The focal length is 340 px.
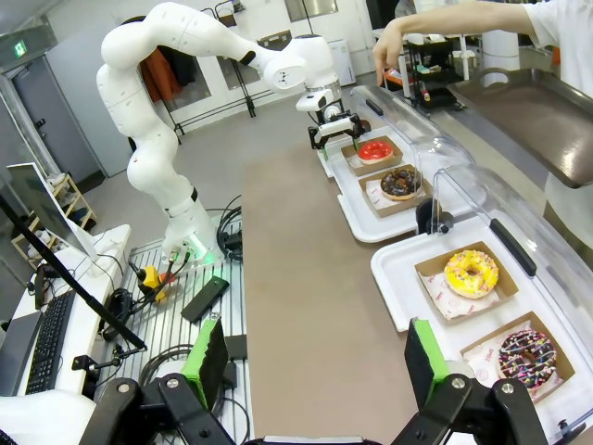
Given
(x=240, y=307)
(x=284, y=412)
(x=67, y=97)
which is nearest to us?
(x=284, y=412)

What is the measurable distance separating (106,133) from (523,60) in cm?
582.4

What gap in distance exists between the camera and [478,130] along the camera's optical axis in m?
2.490

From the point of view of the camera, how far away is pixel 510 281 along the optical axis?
0.473 m

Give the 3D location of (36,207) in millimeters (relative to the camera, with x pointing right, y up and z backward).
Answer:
(-927, 81, -939)

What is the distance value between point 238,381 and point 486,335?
0.512m

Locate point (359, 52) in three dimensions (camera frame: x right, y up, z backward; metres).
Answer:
(0.800, 2.272, -3.845)

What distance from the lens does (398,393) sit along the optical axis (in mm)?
438

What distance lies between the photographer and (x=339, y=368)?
1.637ft

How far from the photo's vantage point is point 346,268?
64.9 cm

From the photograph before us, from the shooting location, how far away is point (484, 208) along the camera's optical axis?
1.321ft

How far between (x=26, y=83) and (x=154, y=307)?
4120 millimetres

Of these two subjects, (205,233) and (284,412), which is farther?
(205,233)

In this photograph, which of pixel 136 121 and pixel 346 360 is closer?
pixel 346 360

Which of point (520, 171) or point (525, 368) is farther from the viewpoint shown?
point (520, 171)

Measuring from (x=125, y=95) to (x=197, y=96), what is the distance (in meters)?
3.650

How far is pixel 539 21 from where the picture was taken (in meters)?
0.455

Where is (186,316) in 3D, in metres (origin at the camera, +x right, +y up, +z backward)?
(-0.294, -0.230, -0.842)

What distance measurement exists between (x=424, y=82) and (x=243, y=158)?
1.852 m

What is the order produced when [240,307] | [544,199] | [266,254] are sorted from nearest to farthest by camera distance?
[266,254], [240,307], [544,199]

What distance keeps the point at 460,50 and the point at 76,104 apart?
4.435 m

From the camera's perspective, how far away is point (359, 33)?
3.685 metres

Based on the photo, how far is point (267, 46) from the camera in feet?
12.024
